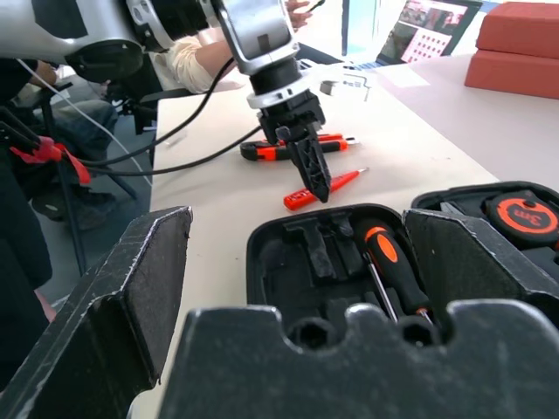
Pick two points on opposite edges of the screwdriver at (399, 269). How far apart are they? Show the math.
Real size ≈ 2.3 cm
Endpoints: (383, 279), (409, 264)
Size in pixels = √((409 − 383)² + (279 − 264)²) = 30 px
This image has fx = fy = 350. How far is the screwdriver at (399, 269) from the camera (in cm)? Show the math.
Distance from the camera = focal length × real size ÷ size in pixels = 350 × 2.3 ÷ 30 = 26.8 cm
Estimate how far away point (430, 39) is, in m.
0.972
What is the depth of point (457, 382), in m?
0.041
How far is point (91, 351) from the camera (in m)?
0.056
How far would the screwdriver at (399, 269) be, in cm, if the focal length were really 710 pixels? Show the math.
Distance from the camera = focal length × real size ÷ size in pixels = 710 × 2.3 ÷ 30 = 54.4 cm
